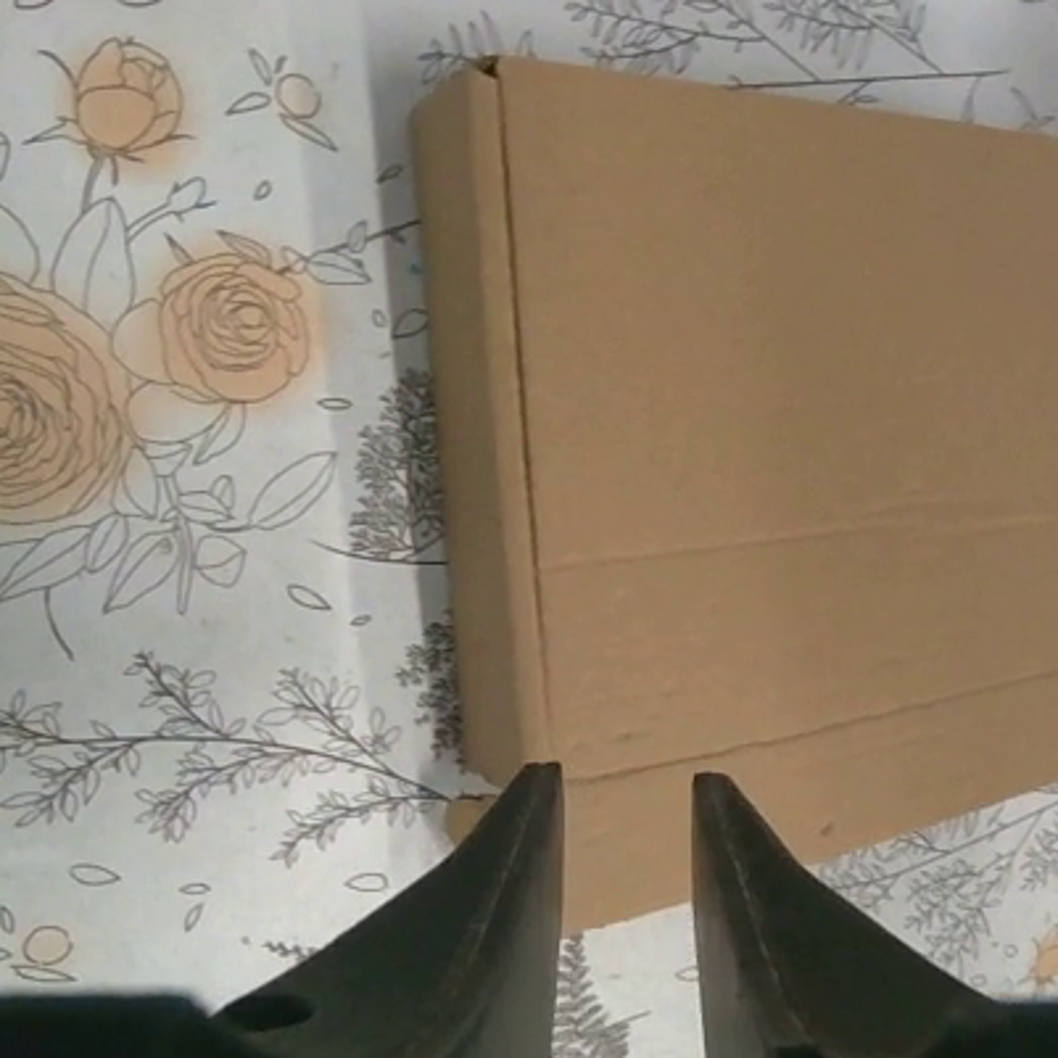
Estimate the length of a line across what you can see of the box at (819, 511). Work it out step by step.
True size ~ 16.0 cm
Edge pixels: (785, 99), (847, 848)
Apparent size = sqrt((847 - 785)**2 + (848 - 99)**2) = 752 px
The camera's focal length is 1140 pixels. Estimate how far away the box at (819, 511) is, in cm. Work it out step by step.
Depth = focal length * true size / apparent size = 1140 * 16.0 / 752 = 24.3 cm
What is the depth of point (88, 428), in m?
0.193
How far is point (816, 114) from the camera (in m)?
0.233
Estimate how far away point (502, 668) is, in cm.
21.5
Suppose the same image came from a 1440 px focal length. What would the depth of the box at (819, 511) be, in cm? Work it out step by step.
Depth = focal length * true size / apparent size = 1440 * 16.0 / 752 = 30.6 cm
